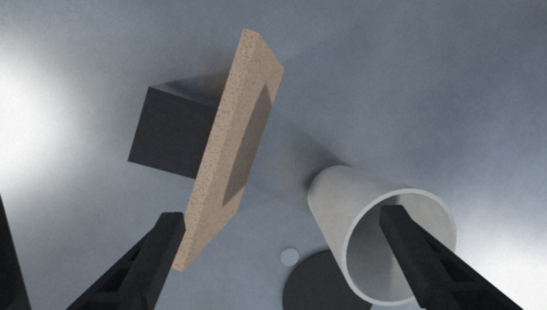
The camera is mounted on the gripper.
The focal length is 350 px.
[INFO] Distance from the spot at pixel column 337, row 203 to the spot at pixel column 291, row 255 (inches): 4.3
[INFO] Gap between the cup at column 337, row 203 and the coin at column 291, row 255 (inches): 1.4
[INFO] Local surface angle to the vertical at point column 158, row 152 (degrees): 90
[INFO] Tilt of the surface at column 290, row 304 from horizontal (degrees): 0
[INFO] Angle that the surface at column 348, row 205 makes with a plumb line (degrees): 6
